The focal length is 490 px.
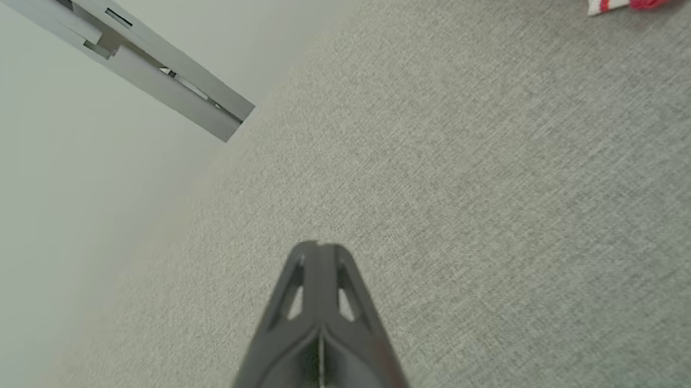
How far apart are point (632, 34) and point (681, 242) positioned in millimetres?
79

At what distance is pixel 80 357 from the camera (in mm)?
434

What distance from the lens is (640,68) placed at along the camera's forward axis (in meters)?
0.171

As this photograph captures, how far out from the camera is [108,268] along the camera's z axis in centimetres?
80.7

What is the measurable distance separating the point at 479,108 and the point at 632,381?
0.118 metres

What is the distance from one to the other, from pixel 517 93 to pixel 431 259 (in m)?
0.073

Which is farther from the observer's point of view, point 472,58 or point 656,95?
point 472,58

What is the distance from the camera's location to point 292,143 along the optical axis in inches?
12.53

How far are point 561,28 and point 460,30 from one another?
0.056m

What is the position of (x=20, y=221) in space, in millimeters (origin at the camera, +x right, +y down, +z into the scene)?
(-480, 41, 691)

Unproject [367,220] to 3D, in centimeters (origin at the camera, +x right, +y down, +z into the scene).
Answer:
(1.0, 1.2, 22.6)

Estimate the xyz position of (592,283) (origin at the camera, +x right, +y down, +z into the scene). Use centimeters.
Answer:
(7.2, 2.6, 14.9)

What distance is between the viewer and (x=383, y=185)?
0.230 m

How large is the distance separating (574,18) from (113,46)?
0.625 metres

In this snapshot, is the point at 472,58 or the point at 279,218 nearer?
the point at 472,58

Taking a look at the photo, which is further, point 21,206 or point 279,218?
point 21,206

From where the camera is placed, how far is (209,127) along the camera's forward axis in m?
0.755

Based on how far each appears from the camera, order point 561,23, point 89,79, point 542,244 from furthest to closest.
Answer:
point 89,79 > point 561,23 > point 542,244

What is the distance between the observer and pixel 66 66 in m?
0.643

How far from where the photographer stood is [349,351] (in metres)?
0.075

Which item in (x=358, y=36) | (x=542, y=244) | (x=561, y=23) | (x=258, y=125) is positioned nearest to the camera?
(x=542, y=244)

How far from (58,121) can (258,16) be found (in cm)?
31.4

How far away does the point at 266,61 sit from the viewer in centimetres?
72.1
